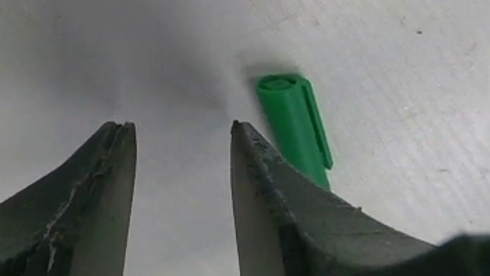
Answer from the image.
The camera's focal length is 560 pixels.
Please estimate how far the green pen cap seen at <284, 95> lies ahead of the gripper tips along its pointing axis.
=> 0.7 centimeters
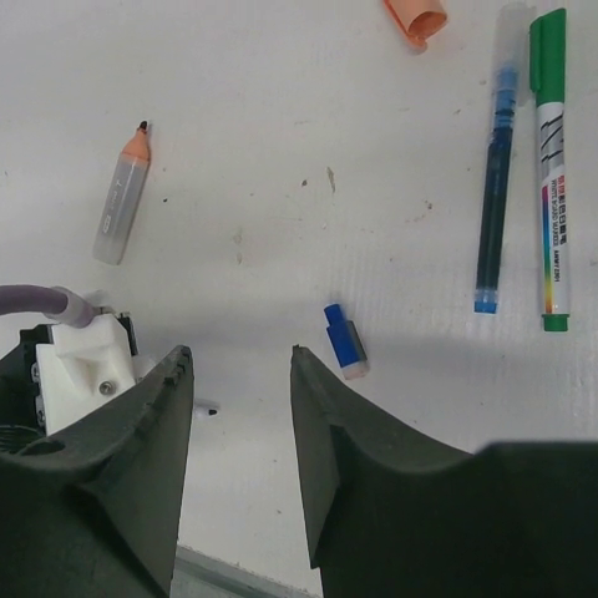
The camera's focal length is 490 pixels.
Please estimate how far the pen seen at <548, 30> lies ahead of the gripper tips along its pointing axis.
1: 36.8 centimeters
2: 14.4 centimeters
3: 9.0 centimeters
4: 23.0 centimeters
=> 2: 14.4 centimeters
